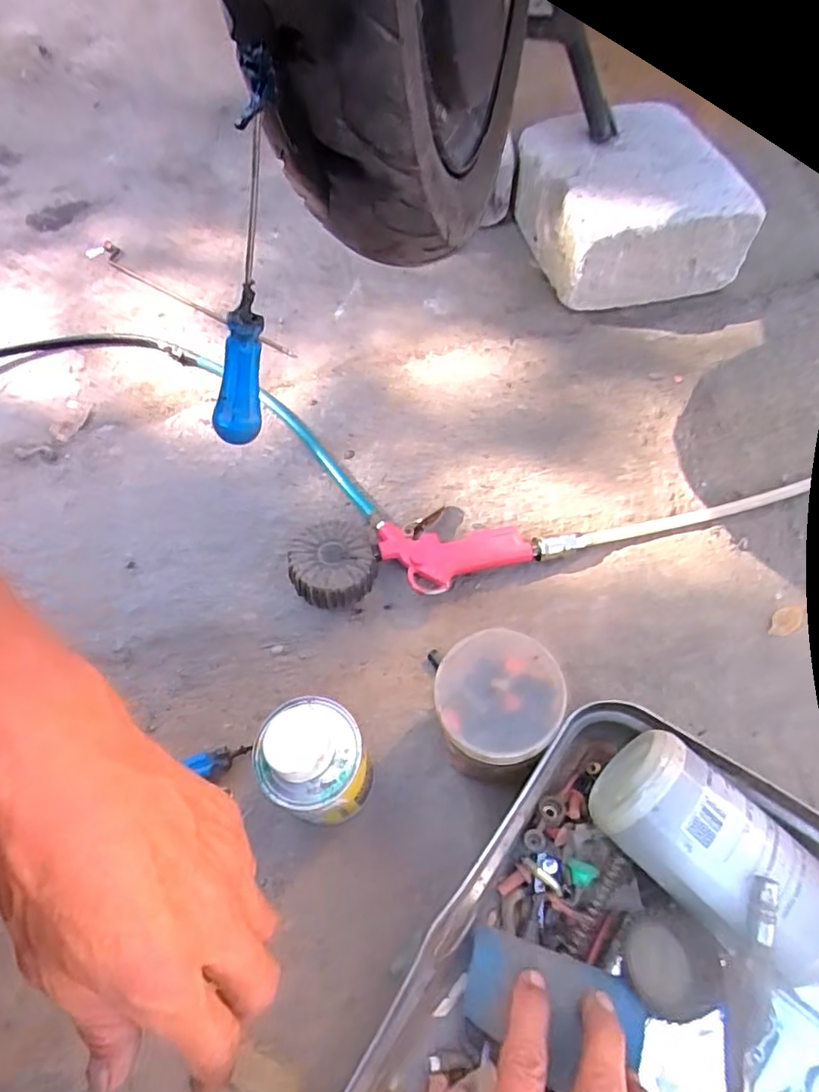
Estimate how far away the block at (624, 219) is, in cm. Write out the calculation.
Edge pixels: (513, 212), (766, 212)
Real size ≈ 29.5 cm
Size in the image = 766 − 513 = 253 px
Focal length ≈ 600 px
Depth = focal length × real size ÷ size in the image = 600 × 29.5 ÷ 253 = 70.0 cm
